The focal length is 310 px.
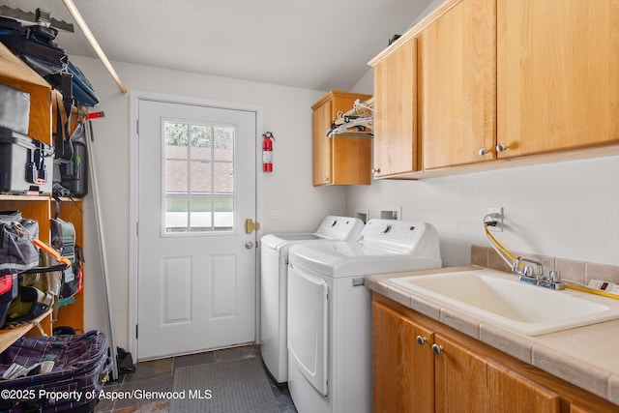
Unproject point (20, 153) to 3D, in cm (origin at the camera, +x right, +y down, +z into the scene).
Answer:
(-111, -20, 119)

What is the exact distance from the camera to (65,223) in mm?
1815

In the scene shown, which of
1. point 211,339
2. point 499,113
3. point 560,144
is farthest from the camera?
point 211,339

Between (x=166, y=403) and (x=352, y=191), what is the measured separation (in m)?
2.16

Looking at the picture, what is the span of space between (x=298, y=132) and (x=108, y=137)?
1.54 metres

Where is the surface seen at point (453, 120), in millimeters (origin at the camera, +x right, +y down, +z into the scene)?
(627, -376, 1347)

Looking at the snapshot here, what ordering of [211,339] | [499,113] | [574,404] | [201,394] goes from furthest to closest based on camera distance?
[211,339]
[201,394]
[499,113]
[574,404]

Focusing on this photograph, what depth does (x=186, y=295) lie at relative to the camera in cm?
254

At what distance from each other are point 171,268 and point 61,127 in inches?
50.9

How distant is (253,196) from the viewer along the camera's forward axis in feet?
9.03

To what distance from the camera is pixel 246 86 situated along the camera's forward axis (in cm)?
274

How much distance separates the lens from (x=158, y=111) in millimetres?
2482

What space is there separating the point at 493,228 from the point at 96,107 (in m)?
2.80

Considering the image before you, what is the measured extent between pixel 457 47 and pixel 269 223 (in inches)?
77.8

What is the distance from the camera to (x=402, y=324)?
121 centimetres

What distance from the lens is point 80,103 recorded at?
1952 mm

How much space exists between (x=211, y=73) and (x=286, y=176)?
1.08 metres

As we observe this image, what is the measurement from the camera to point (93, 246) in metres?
2.30

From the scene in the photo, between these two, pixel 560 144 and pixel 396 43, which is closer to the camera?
pixel 560 144

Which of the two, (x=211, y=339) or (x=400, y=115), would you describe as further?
(x=211, y=339)

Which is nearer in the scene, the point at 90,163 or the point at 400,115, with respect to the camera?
the point at 400,115

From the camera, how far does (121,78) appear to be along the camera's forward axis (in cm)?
239

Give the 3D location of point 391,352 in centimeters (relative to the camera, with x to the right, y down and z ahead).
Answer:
(34, 61, 128)
